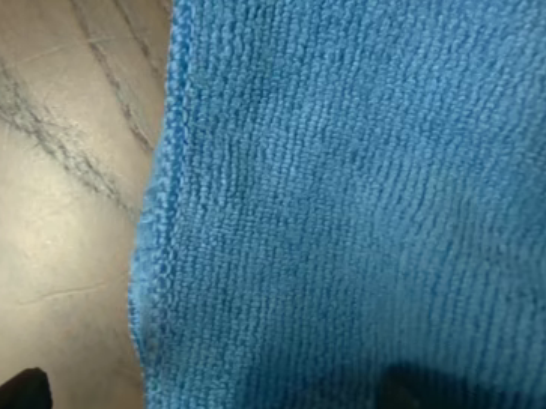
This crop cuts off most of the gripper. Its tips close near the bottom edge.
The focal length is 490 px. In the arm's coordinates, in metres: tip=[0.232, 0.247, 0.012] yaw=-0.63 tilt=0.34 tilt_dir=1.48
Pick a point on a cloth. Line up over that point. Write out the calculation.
Cloth: at (417, 212)
Spot straight below the gripper: (219, 371)
Gap right in the picture ≈ 0.040 m
Gap up in the picture ≈ 0.037 m
Picture right, in the arm's axes = (cos(yaw), sin(yaw)) = (cos(-0.63), sin(-0.63)) = (0.808, -0.589)
Picture up, in the arm's axes = (-sin(yaw), cos(yaw)) = (0.589, 0.808)
Move = gap right × picture right + gap up × picture up = 0.040 × (0.808, -0.589) + 0.037 × (0.589, 0.808) = (0.054, 0.006) m
Target = tip + move = (0.232, 0.247) + (0.054, 0.006) = (0.286, 0.253) m
Distance to move = √(0.054² + 0.006²) = 0.054 m
Lined up before the move (within 0.02 m)? 0.054 ≥ 0.02, so no
